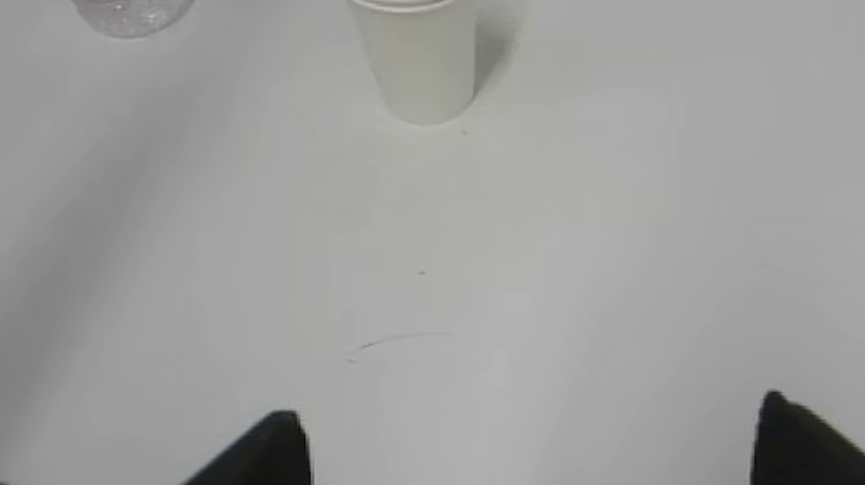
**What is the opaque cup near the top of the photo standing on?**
A pale, flat surface

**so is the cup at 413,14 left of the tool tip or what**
yes

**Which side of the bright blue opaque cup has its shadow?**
The right side, but the cup is white

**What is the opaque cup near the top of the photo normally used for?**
Holding drinks

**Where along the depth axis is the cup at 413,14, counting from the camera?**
Somewhere near 39.6 cm.

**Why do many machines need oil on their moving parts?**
Oil reduces friction and wear between the moving parts.

